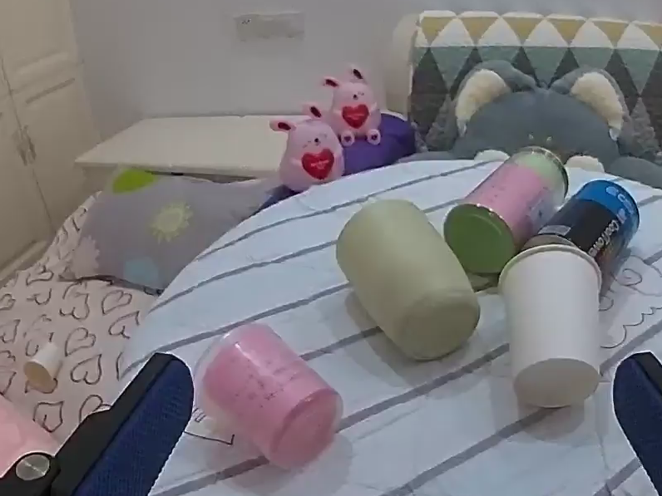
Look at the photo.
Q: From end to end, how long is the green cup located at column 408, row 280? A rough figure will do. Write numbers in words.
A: twelve centimetres
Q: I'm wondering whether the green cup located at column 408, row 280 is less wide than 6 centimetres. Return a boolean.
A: false
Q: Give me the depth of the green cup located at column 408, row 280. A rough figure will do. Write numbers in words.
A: thirty-three centimetres
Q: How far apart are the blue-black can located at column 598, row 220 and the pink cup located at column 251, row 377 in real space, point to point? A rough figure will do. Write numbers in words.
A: twenty-seven centimetres
